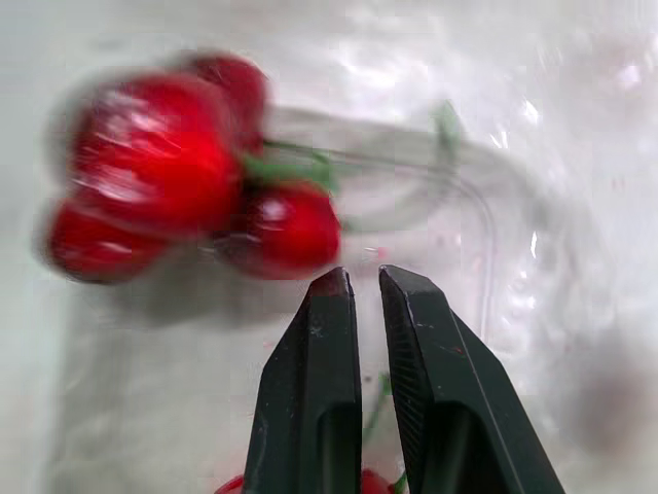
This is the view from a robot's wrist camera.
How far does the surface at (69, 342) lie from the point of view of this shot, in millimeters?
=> Approximately 104mm.
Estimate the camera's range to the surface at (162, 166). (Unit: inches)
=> Approximately 2.7in.
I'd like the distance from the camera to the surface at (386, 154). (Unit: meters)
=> Approximately 0.121m.
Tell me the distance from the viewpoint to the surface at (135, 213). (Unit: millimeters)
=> Approximately 72mm.
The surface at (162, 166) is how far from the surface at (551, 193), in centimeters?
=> Approximately 11.4cm.
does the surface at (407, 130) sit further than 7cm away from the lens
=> Yes.
